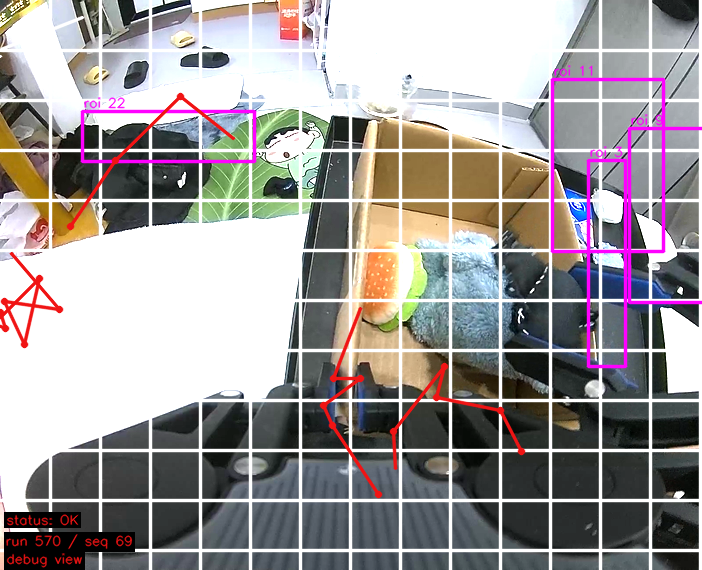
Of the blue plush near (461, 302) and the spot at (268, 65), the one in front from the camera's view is the blue plush near (461, 302).
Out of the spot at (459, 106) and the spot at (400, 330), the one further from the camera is the spot at (459, 106).
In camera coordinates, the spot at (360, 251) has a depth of 6.3 in.
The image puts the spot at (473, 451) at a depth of 2.7 in.
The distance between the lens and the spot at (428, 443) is 2.6 in.
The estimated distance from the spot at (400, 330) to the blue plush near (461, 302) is 2.2 in.
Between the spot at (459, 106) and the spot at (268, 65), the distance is 31.9 in.
